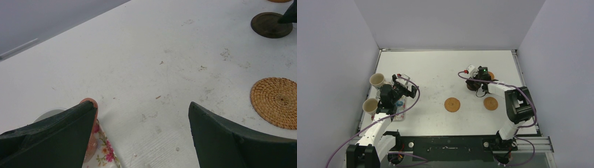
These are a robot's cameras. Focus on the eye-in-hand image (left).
the point at (55, 42) ↔ the floral tray @ (106, 159) distance - 38.0 centimeters
the floral tray @ (106, 159) distance from viewpoint - 28.4 centimeters
distance from camera to the point at (259, 124) - 28.9 centimeters
the point at (101, 6) to the point at (68, 129) straight line - 53.5 centimeters
proximity winner the point at (55, 42) vs the point at (116, 147) - the point at (116, 147)
the point at (190, 162) depth - 26.9 centimeters
distance camera to the point at (101, 6) - 53.4 centimeters
